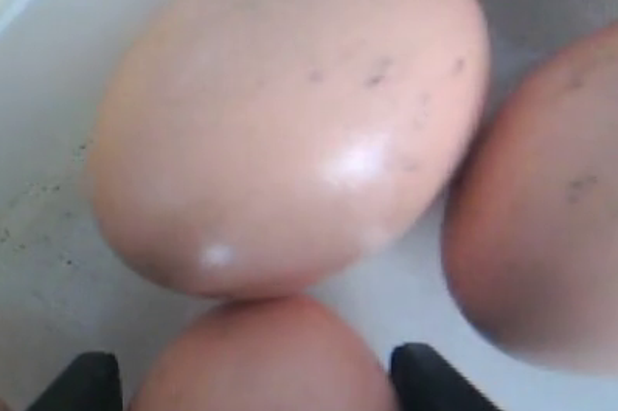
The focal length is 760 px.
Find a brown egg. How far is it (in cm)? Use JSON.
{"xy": [595, 222], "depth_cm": 8.7}
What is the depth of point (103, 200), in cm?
9.7
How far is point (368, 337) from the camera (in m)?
0.135
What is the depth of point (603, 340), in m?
0.092
